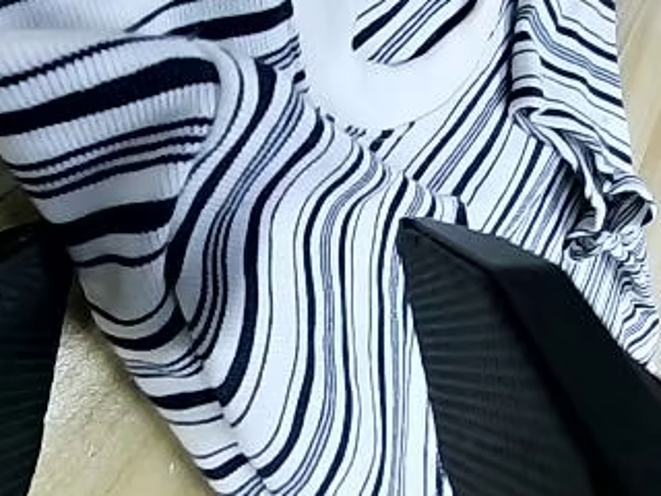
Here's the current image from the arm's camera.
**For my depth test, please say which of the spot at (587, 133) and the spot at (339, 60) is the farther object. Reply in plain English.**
Between the spot at (339, 60) and the spot at (587, 133), the one that lies farther from the camera is the spot at (587, 133).

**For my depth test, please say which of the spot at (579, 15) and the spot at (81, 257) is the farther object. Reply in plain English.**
Between the spot at (81, 257) and the spot at (579, 15), the one that lies farther from the camera is the spot at (579, 15).

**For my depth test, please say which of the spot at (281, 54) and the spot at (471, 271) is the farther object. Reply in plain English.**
Between the spot at (471, 271) and the spot at (281, 54), the one that lies farther from the camera is the spot at (281, 54).

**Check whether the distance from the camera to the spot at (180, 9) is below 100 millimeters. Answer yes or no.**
yes

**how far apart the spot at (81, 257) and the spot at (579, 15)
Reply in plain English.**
From the spot at (81, 257) to the spot at (579, 15) it is 217 millimeters.

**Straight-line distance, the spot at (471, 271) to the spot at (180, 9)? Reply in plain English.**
Between the spot at (471, 271) and the spot at (180, 9), the distance is 54 millimeters.

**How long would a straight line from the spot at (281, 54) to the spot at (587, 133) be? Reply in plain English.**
The spot at (281, 54) and the spot at (587, 133) are 173 millimeters apart.

